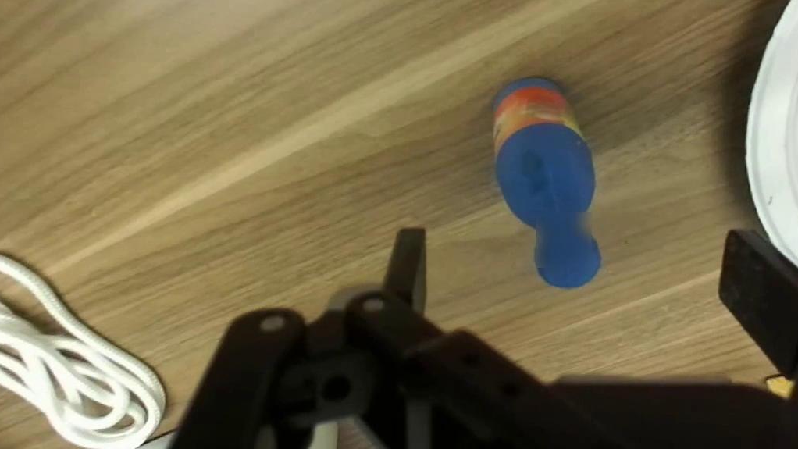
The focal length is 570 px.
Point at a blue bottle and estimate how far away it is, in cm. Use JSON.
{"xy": [544, 169], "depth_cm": 17.6}
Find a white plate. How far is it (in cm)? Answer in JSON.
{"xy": [771, 144], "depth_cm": 23.2}
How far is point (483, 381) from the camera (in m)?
0.086
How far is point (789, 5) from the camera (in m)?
0.206
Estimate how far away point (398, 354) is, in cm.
9.7
